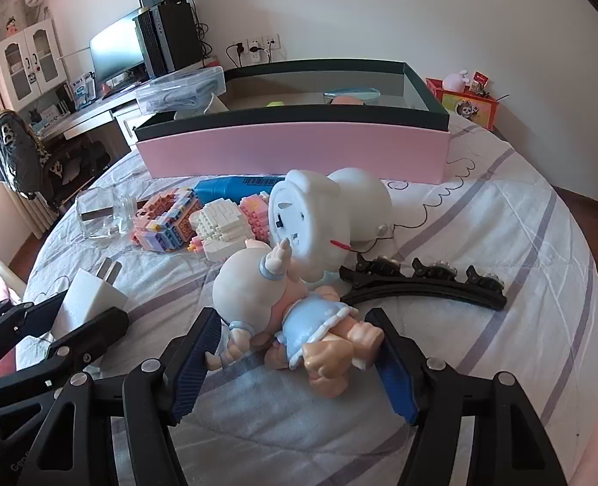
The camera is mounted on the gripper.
How far from the camera would you say the surface at x=353, y=100 is? No need to be exact. Write numbers in words. -> Two hundred four millimetres.
Can you see the blue-dressed vinyl doll? -> Yes.
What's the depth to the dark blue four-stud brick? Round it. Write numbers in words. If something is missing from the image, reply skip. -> skip
